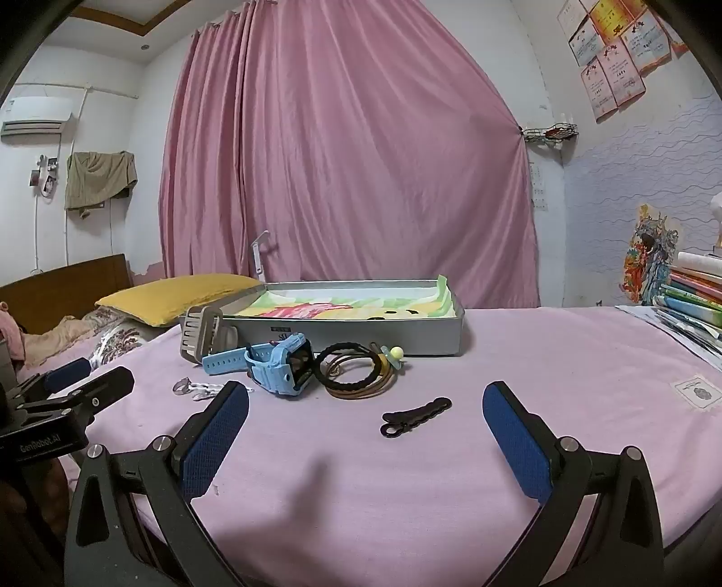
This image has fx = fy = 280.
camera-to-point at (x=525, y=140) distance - 1.115 m
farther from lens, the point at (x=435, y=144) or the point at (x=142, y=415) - the point at (x=435, y=144)
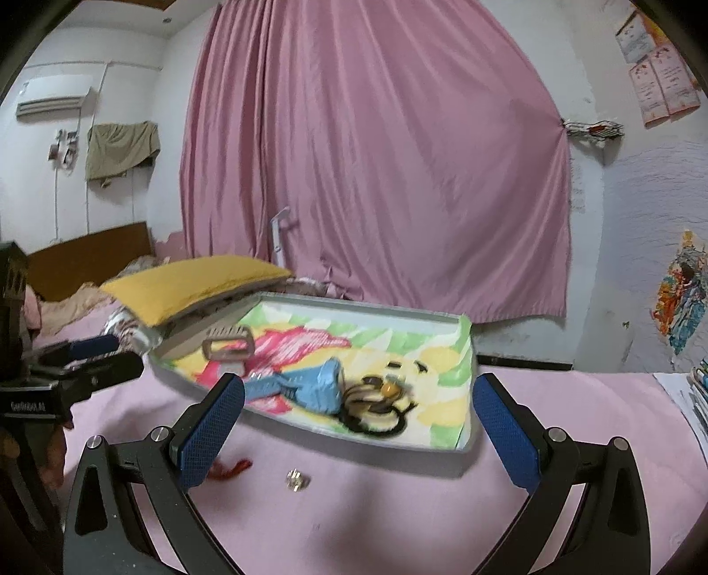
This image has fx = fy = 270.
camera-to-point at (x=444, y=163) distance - 1.085 m
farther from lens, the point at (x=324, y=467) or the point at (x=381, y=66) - the point at (x=381, y=66)
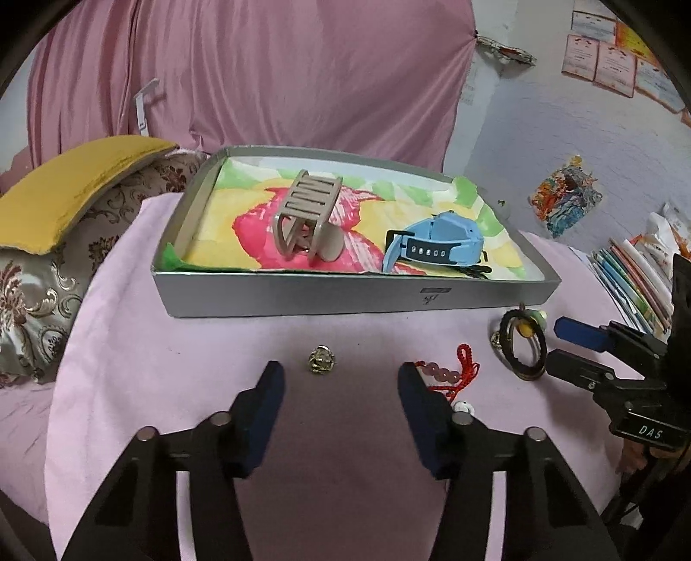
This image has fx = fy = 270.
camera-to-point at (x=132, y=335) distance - 0.120 m
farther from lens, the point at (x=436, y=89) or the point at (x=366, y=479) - the point at (x=436, y=89)
